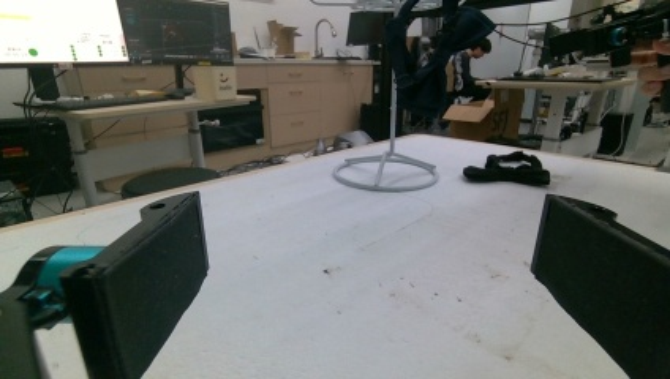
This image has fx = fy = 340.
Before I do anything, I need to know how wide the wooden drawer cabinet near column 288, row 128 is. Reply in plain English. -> Best guess: 0.252 metres.
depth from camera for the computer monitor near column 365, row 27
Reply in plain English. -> Roughly 3.018 metres from the viewpoint.
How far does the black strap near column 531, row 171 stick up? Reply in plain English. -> It stands 0.019 metres high.
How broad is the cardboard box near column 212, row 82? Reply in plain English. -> It's about 0.181 metres across.
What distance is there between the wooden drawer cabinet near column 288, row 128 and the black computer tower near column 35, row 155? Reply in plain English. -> approx 1.734 metres
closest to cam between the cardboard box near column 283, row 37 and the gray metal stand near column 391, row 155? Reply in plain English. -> Pretty sure it's the gray metal stand.
